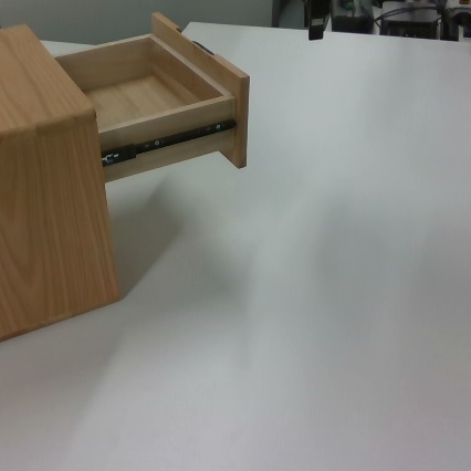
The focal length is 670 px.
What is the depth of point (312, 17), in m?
1.018
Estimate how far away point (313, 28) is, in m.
1.026
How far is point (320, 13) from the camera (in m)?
0.993
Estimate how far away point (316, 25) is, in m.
1.019
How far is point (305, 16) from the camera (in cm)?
108.3
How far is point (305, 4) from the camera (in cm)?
107.3
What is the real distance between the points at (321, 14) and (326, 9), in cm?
2.2
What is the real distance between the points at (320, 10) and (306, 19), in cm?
10.0
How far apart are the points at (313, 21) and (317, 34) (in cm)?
2.1
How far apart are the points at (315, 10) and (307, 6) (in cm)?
9.2
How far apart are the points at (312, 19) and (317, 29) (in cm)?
1.7
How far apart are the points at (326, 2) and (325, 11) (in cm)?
1.5
